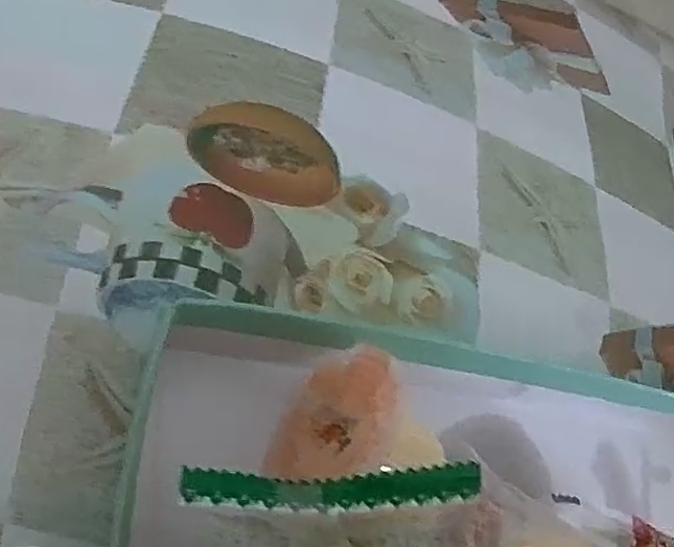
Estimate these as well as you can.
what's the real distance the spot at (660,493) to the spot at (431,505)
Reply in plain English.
The estimated distance from the spot at (431,505) to the spot at (660,493) is 15.1 centimeters.
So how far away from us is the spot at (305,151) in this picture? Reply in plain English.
In camera coordinates, the spot at (305,151) has a depth of 21.9 centimeters.
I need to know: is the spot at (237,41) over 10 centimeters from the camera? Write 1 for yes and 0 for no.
1
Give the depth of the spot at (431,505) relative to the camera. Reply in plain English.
The spot at (431,505) is at a depth of 13.0 centimeters.
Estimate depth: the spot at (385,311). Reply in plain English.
The depth of the spot at (385,311) is 20.6 centimeters.
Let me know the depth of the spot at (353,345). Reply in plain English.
The spot at (353,345) has a depth from the camera of 17.1 centimeters.
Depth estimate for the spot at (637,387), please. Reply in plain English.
The depth at the spot at (637,387) is 20.1 centimeters.
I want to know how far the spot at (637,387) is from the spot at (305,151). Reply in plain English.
Measured in 3D, the distance from the spot at (637,387) to the spot at (305,151) is 13.9 centimeters.
